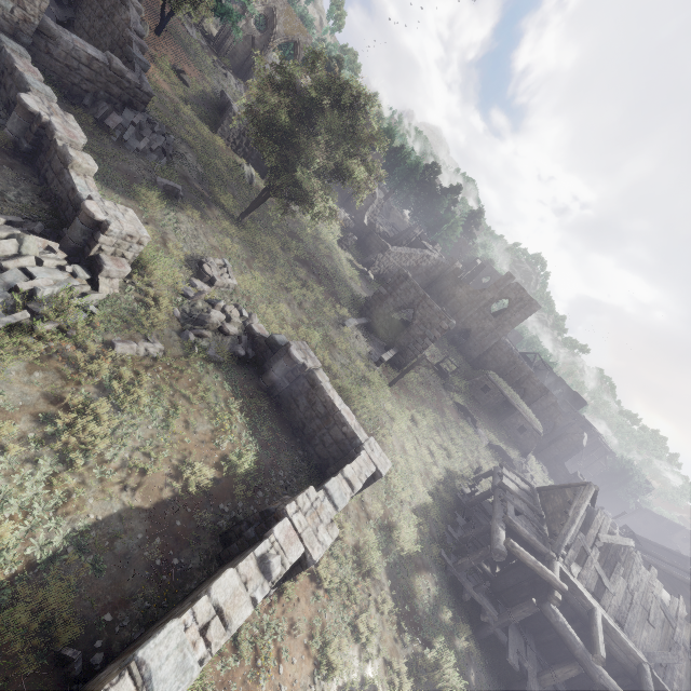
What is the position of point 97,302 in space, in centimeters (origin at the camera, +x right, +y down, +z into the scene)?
(-716, -123, 998)

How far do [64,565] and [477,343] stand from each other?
44.7 metres

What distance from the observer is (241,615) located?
551 centimetres

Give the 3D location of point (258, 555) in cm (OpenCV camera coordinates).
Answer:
(-161, 390, 641)

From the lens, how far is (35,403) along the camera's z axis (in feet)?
24.0

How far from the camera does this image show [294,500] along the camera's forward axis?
791cm

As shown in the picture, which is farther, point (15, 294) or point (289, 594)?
point (289, 594)

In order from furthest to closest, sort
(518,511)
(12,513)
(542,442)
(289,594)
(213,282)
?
1. (542,442)
2. (518,511)
3. (213,282)
4. (289,594)
5. (12,513)

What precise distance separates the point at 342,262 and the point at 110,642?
30119mm

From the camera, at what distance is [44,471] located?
266 inches

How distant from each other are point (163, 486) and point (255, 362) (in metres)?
6.41

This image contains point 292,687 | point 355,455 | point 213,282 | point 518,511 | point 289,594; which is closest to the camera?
point 292,687

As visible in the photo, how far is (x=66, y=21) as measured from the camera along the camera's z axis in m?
17.2

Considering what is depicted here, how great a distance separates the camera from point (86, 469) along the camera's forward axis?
289 inches

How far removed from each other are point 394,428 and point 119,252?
1491cm

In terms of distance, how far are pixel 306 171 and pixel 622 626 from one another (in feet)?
79.7

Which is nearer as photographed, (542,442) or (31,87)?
(31,87)

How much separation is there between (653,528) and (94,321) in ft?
291

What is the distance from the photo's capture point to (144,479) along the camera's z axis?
809 cm

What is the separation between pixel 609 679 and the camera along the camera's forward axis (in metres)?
12.6

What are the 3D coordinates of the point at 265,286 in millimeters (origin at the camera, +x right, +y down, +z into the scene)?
(-4343, -3177, 18656)

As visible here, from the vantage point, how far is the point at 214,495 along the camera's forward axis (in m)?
9.23

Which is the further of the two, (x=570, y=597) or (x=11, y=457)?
(x=570, y=597)
